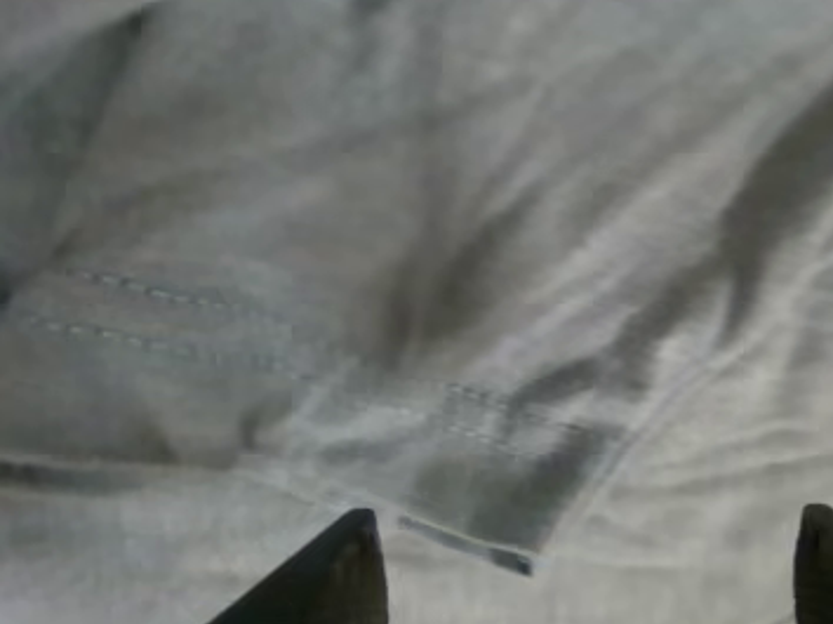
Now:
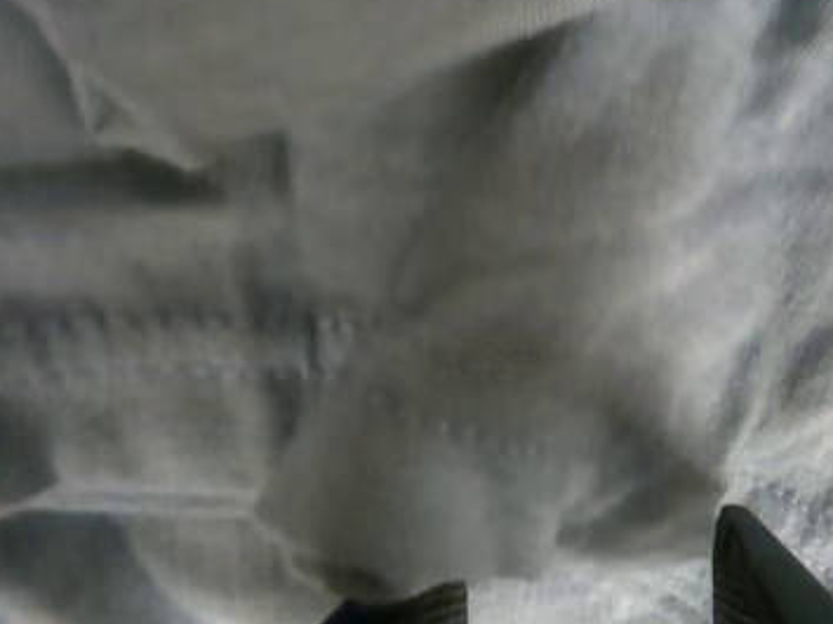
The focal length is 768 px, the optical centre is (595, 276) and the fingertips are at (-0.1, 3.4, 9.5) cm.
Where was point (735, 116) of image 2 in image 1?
[338, 76]
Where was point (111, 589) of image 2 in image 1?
out of view
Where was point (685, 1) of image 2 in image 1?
out of view
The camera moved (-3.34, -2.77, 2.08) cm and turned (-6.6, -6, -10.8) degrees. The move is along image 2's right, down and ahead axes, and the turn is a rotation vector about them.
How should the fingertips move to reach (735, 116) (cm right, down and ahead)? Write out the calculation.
Match in image 1: (338, 76)
Lens distortion: small
Without the rotation = (338, 76) rotated by (6.6, 6, 10.8) degrees = (466, -53)
Disparity in x = 466 − 735 = -269 px
Pixels from centre = 466 − 595 = -129 px
Depth = (focal length × move right − pixels from centre × move ahead) / disparity = (768 × (-3.34) − (-129) × 2.08) / (-269) = (-2565.12 − (-268.32)) / (-269) = -2296.8 / (-269) = 8.5 cm
Right of the camera = (x − centre x) × depth / focal length = (735 − 595) × 8.5 / 768 = 1.5 cm
Down from the camera = (y − centre y) × depth / focal length = (116 − 276) × 8.5 / 768 = -1.8 cm
From the fingertips = (right, down, depth) − fingertips = (1.5, -1.8, 8.5) − (-0.1, 3.4, 9.5) = (1.6, -5.2, -1.0) cm
Between the fingers? no
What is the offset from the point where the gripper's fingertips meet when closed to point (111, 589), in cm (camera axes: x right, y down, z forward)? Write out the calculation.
Match in image 1: out of view, so can't triangulate
Depth ≈ 9.0 cm
Right of the camera = (x − centre x) × depth / focal length = (111 − 595) × 9.0 / 768 = -5.7 cm
Down from the camera = (y − centre y) × depth / focal length = (589 − 276) × 9.0 / 768 = 3.7 cm
From the fingertips = (right, down, depth) − fingertips = (-5.7, 3.7, 9.0) − (-0.1, 3.4, 9.5) = (-5.6, 0.3, -0.5) cm
Between the fingers? no
